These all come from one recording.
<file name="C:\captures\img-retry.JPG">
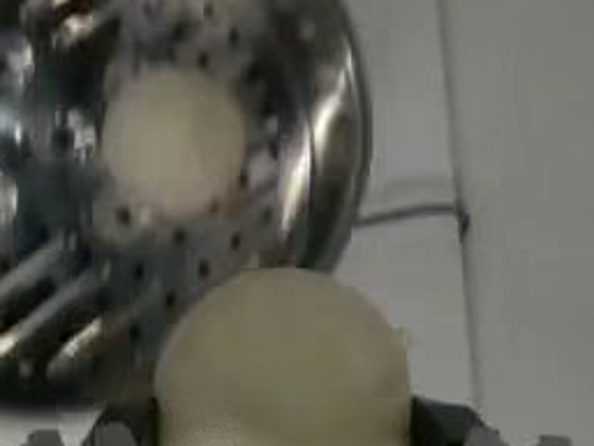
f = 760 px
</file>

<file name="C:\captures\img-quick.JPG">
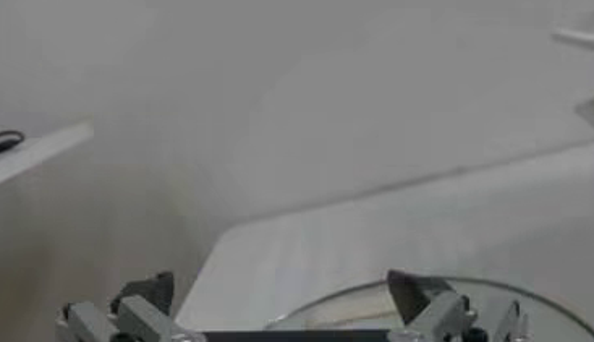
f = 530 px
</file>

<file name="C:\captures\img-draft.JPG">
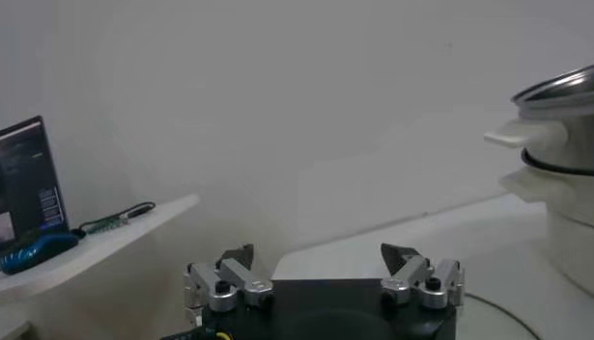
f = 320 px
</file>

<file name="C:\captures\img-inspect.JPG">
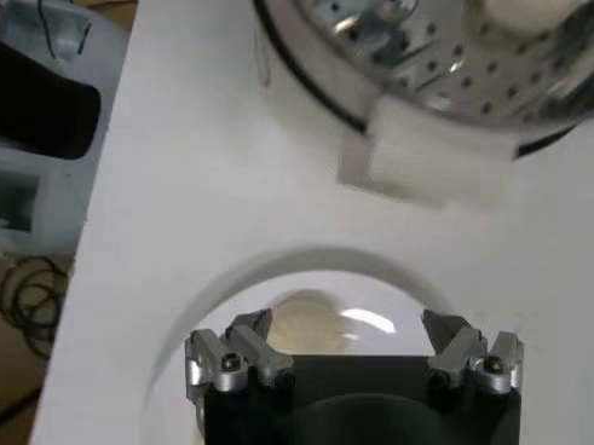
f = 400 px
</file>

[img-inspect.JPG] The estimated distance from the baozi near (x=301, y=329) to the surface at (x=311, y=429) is 243 millimetres.
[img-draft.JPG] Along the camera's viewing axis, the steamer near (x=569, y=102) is 271 millimetres out.
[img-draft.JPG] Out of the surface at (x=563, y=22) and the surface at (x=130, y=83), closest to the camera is the surface at (x=563, y=22).
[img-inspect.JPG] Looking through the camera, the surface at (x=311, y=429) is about 123 millimetres away.
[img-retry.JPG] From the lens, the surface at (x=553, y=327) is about 651 millimetres away.
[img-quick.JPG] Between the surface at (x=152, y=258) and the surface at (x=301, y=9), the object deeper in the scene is the surface at (x=152, y=258).
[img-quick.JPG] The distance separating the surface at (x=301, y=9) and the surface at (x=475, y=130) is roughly 276 millimetres.
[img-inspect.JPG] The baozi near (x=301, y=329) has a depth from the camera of 364 millimetres.
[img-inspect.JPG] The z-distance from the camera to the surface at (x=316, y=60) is 261 millimetres.
